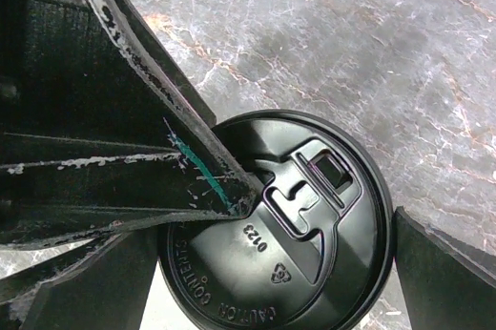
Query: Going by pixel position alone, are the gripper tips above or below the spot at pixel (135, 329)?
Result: above
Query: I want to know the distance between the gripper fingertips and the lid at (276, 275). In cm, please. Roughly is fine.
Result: 2 cm
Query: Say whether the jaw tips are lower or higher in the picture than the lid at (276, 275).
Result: higher
